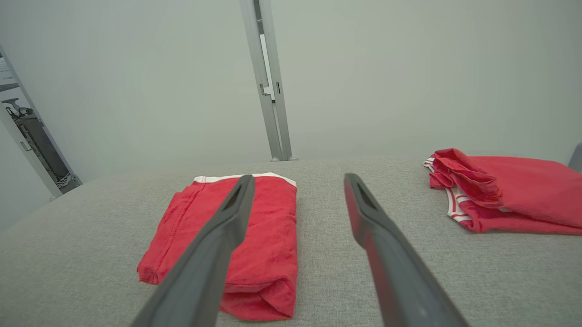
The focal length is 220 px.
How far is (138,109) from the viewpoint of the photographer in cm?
82.1

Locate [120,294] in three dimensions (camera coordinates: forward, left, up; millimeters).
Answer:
(245, 191, -149)

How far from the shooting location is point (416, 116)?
0.685 meters

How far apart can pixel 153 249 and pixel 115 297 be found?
9.8 centimetres

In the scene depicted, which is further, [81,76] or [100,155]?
[100,155]

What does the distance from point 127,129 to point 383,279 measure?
105.5 centimetres

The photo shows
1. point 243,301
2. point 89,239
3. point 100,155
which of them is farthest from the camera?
point 100,155

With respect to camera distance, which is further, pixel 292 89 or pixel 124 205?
pixel 292 89

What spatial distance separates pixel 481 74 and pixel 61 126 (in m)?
1.531

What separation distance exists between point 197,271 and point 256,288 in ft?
0.491

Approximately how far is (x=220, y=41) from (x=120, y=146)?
0.617m

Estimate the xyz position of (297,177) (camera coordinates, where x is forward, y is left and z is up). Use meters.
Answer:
(0.417, -0.014, -0.028)

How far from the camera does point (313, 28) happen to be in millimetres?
625

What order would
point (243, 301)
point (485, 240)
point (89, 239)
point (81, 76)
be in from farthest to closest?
point (81, 76) > point (89, 239) > point (485, 240) > point (243, 301)

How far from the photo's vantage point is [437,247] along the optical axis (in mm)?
240

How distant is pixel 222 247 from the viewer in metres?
0.075

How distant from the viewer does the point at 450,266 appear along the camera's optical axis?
0.220m

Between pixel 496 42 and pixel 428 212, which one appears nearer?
pixel 428 212

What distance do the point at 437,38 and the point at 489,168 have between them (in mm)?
459

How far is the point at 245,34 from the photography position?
0.661m

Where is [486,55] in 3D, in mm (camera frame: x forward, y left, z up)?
(587, -534, 291)

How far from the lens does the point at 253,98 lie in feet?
2.434

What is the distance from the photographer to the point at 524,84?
0.599 metres
